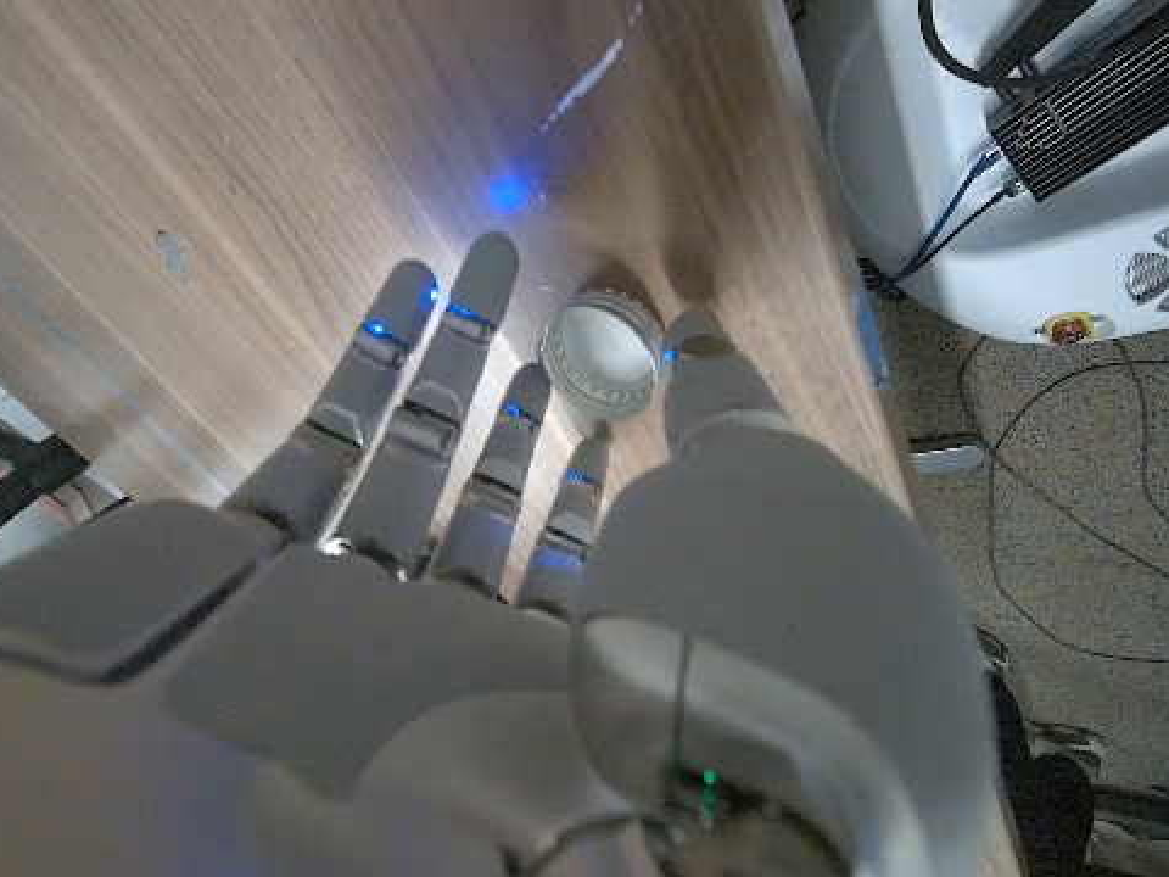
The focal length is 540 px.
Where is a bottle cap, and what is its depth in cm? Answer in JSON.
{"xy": [605, 354], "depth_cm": 16.7}
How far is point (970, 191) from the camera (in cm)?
56.3
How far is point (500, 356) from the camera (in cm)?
20.2
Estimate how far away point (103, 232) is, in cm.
26.9
